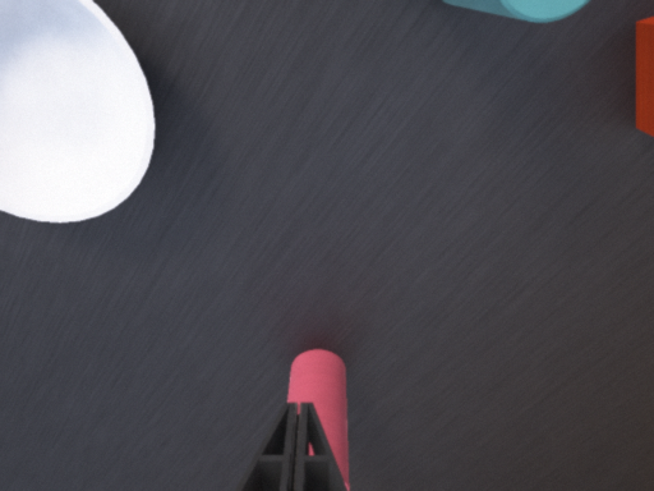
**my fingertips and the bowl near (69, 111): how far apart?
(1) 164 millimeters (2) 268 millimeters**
(1) 164 millimeters

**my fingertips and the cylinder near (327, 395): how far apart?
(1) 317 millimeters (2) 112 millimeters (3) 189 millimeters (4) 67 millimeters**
(2) 112 millimeters

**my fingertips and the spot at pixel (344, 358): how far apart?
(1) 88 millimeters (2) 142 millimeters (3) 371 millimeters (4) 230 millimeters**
(2) 142 millimeters

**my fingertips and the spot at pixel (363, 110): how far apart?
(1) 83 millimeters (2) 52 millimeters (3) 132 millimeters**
(3) 132 millimeters

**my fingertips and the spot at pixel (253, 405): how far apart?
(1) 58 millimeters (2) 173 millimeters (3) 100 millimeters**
(2) 173 millimeters

